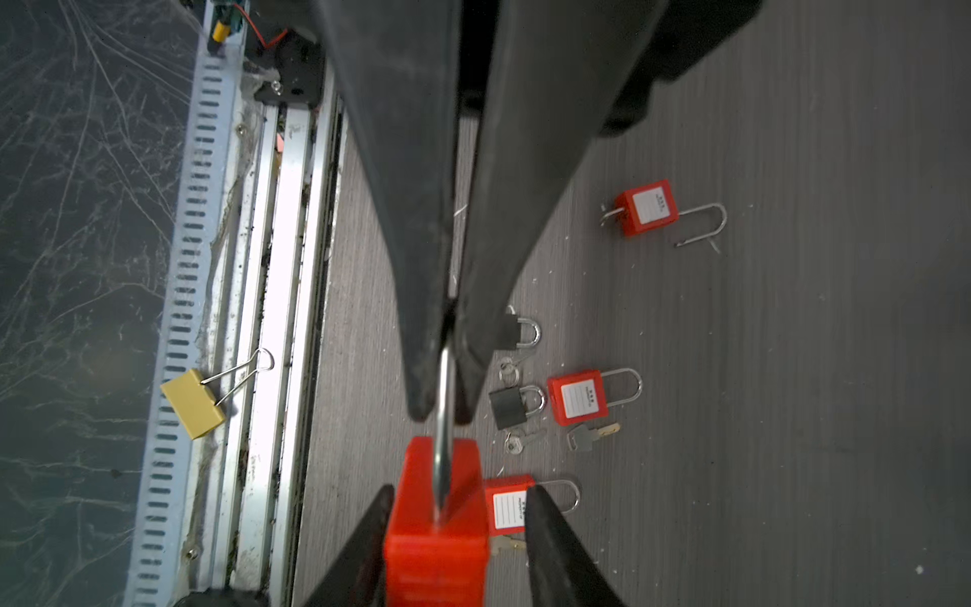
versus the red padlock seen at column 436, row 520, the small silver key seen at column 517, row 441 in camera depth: farther
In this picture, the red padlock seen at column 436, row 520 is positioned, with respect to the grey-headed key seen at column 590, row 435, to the left.
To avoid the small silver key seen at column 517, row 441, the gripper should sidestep left.
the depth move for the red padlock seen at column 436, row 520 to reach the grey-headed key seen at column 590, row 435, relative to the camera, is farther
